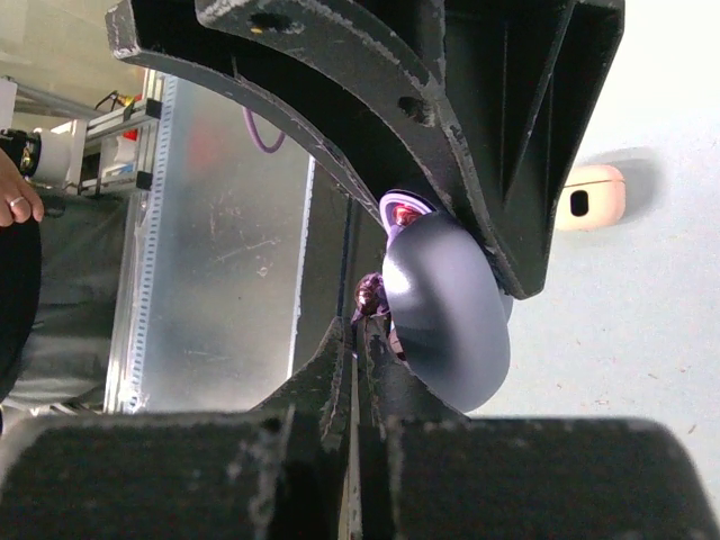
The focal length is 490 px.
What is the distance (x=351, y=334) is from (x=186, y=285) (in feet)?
2.045

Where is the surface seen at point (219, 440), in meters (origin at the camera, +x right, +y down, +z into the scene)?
(-0.010, 0.012, 0.033)

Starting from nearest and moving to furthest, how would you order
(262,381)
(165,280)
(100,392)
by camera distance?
(262,381), (165,280), (100,392)

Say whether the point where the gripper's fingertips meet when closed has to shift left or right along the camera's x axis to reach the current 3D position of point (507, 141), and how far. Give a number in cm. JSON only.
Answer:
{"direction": "right", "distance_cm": 3.7}

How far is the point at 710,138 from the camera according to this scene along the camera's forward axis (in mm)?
313

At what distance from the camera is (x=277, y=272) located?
1.875 feet

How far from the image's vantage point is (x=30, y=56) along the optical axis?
1882mm

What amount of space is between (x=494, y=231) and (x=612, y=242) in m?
0.268

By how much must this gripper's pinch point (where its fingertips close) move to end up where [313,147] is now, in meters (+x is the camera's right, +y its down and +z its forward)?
(-0.012, -0.051, -0.016)

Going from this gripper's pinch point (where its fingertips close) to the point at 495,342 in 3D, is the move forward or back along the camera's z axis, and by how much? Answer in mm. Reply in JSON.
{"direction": "back", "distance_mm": 29}

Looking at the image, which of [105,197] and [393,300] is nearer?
[393,300]

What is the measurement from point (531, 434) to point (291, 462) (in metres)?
0.018

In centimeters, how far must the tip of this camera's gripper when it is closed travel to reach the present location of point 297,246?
41.2

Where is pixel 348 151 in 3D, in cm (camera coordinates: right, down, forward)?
(-0.3, -3.2, 13.0)

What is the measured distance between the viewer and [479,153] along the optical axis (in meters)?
0.113

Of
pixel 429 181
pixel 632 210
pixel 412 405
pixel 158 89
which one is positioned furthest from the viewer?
pixel 158 89

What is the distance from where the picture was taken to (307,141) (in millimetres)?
131

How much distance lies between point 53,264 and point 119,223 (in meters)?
0.138

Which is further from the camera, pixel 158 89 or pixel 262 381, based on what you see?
pixel 158 89

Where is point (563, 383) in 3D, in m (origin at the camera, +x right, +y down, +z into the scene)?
(0.150, 0.084, 0.357)

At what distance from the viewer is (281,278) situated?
0.565 m

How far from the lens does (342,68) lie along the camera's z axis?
0.283 feet

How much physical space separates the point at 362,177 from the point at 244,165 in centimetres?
53.5

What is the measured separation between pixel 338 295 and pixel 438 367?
388mm

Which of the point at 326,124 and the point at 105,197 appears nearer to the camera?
the point at 326,124

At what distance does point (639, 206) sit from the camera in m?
0.336

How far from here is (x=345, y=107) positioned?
122 millimetres
